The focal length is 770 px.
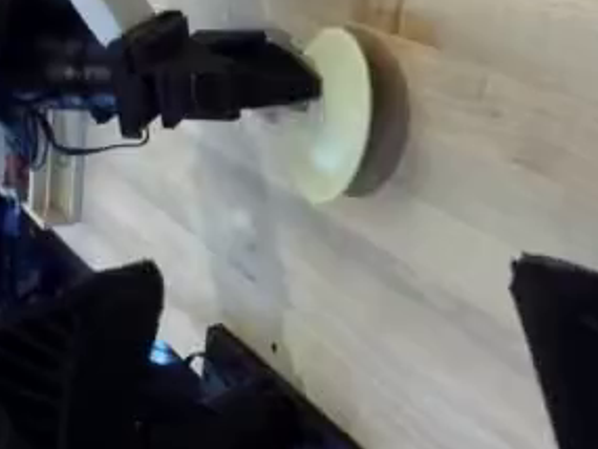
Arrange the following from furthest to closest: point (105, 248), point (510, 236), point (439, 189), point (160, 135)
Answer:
point (105, 248)
point (160, 135)
point (439, 189)
point (510, 236)

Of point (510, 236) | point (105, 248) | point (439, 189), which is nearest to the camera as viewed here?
point (510, 236)

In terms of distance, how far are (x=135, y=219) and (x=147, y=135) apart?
3.73 inches

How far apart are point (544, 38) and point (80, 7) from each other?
0.293 meters

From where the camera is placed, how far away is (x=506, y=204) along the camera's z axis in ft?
1.399

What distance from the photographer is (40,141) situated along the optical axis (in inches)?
33.74

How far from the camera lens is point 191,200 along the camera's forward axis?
694mm

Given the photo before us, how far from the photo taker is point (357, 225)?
52.6cm

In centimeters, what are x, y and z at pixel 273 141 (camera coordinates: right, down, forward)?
(-1.9, -6.4, 58.8)

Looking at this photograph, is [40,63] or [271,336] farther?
[271,336]

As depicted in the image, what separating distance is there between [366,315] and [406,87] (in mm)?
162

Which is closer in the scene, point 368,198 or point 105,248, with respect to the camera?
point 368,198

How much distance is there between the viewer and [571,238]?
15.62 inches

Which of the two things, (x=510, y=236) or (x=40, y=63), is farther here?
(x=40, y=63)

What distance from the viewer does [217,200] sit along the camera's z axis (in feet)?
2.173

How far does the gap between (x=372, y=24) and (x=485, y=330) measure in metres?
0.205

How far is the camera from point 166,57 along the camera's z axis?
50.4 centimetres

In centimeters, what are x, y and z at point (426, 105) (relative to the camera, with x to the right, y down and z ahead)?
(7.8, -7.2, 46.2)

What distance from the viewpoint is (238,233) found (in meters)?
0.643

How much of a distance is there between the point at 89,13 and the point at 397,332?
0.952 feet

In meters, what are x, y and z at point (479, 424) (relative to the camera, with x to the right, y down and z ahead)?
(0.110, 0.123, 0.465)

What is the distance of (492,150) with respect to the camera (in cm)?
42.9

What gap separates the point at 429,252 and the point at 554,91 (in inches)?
5.22
